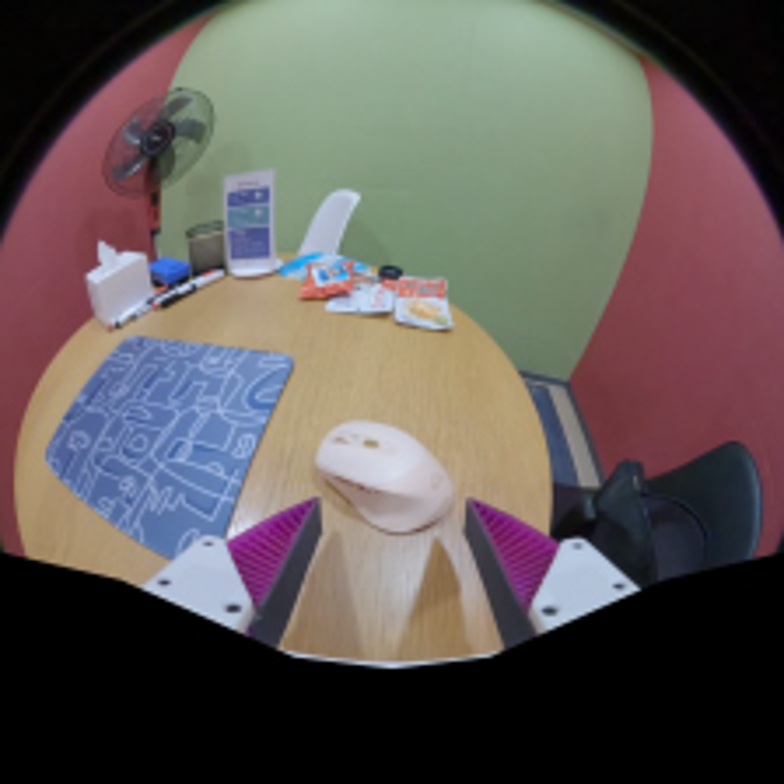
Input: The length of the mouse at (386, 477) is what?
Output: 10.2 cm
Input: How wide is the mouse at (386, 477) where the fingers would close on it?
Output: 6.5 cm
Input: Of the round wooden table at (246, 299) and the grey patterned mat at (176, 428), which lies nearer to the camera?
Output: The grey patterned mat
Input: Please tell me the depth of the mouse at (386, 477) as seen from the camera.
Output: 20.3 cm
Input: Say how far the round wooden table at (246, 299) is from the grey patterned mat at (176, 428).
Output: 26.8 cm
